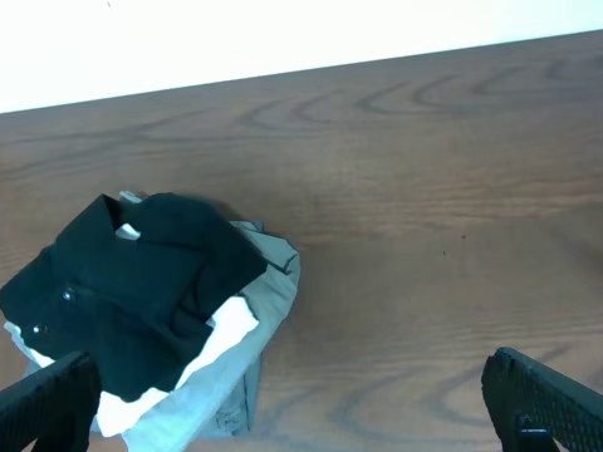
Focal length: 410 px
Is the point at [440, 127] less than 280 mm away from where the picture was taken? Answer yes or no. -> no
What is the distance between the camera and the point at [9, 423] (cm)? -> 6.5 cm
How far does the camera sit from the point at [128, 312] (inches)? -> 15.6 in
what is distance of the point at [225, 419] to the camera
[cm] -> 44.5 cm
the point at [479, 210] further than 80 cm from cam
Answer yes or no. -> no
